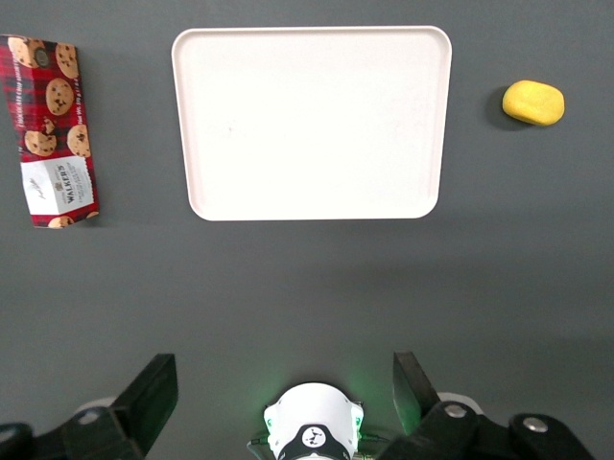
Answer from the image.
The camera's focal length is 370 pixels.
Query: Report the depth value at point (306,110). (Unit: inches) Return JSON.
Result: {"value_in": 21.2}
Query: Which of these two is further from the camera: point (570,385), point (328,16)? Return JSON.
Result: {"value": "point (570,385)"}
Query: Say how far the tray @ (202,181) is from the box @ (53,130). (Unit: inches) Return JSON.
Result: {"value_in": 7.8}
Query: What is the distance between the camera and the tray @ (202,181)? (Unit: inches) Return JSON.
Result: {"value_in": 22.3}
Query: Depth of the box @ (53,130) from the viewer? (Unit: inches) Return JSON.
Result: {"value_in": 18.8}
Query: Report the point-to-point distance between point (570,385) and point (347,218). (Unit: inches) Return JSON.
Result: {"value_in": 20.9}
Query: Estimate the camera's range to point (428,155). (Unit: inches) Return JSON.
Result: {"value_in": 21.8}
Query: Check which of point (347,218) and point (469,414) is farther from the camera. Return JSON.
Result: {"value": "point (347,218)"}
